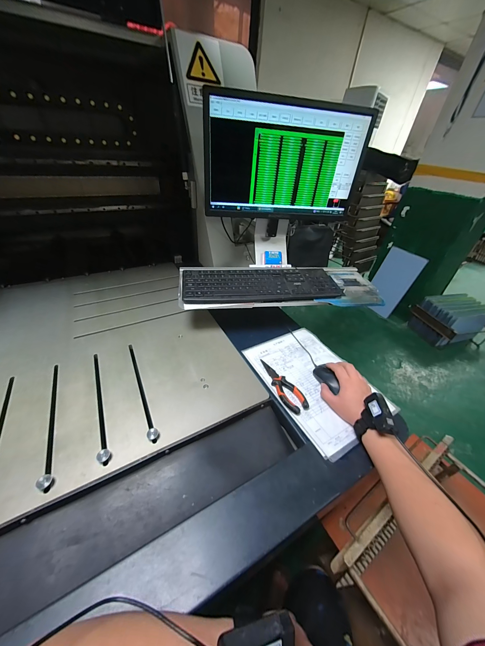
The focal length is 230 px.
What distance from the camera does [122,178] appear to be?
3.343ft

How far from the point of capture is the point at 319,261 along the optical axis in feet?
8.093

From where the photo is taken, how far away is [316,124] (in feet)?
1.903

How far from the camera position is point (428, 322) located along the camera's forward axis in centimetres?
206.8

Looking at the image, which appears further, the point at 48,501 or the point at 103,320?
the point at 103,320

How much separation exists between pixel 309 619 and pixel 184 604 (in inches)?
15.60

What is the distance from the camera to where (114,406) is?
0.462m

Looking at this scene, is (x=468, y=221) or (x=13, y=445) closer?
(x=13, y=445)

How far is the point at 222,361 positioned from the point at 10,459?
401 mm

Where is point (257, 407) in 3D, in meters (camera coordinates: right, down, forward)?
(0.031, 0.179, 0.490)

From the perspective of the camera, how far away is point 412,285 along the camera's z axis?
2.145 meters

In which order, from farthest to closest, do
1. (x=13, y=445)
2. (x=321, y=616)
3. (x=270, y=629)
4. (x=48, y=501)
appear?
(x=321, y=616) → (x=13, y=445) → (x=48, y=501) → (x=270, y=629)

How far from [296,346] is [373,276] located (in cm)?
221.7

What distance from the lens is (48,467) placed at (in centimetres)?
37.0

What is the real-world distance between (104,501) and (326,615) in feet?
1.730

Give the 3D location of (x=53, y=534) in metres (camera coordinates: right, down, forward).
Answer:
(-0.269, 0.300, 0.330)

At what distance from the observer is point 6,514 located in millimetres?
323

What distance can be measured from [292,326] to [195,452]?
44.6 cm

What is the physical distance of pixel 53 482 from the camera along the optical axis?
35.4 cm

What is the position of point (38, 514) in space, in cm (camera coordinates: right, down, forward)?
(-29.5, 27.7, 33.5)

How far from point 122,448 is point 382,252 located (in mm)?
2686

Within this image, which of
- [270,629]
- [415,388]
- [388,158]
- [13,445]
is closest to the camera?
[270,629]

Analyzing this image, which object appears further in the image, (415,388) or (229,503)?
(415,388)
